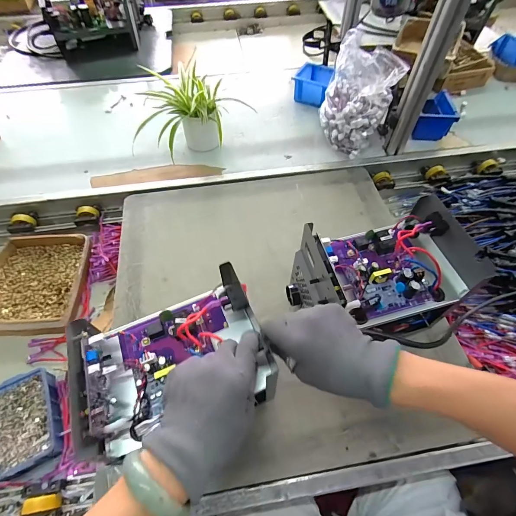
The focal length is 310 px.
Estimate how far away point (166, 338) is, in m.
0.329
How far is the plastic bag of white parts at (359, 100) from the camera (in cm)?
76.0
